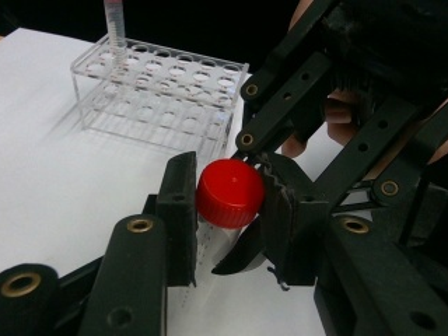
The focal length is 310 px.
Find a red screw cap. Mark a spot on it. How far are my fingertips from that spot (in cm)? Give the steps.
Where the fingertips would meet: pixel (226, 188), depth ≈ 11.4 cm
Red screw cap: pixel (228, 192), depth ≈ 8.8 cm
Ahead = object depth - fingertip depth = 8.8 - 11.4 = -2.6 cm
Right of the fingertips ≈ -0.1 cm
Down from the fingertips ≈ -0.1 cm
Distance = √(ahead² + right² + down²) = √((-2.6)² + (-0.1)² + (-0.1)²) = 2.6 cm
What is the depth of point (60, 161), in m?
0.289
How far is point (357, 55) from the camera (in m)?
0.115
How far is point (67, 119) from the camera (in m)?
0.332
